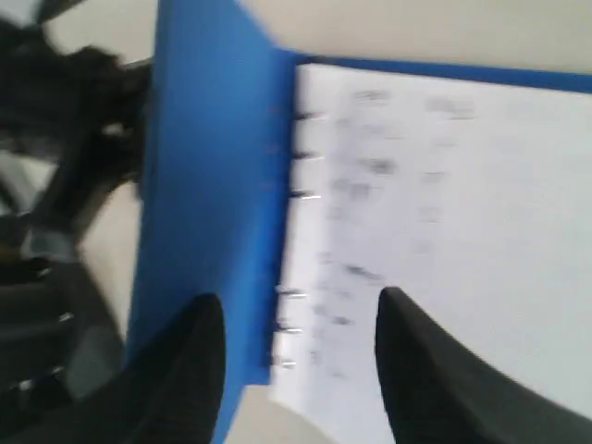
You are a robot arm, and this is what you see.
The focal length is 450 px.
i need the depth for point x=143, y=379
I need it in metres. about 0.078 metres
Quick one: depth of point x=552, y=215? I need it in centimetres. about 15.5 centimetres
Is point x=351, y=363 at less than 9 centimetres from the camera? no
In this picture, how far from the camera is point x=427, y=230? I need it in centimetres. about 18.8 centimetres
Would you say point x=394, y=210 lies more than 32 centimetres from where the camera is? no
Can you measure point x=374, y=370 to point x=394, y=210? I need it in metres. about 0.074 metres
